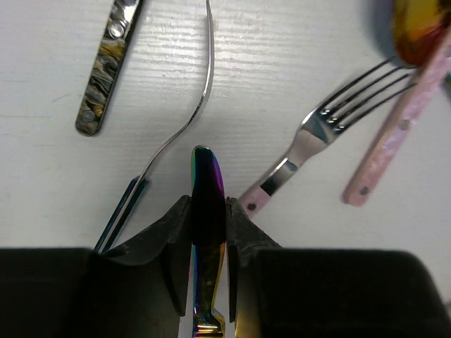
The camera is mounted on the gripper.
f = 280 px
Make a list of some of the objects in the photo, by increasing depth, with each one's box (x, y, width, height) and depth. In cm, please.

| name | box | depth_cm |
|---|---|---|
| brown patterned handle utensil | [75, 0, 69, 136] | 13.6 |
| amber glass object | [392, 0, 59, 65] | 14.1 |
| brown patterned handle utensil | [343, 27, 108, 179] | 16.4 |

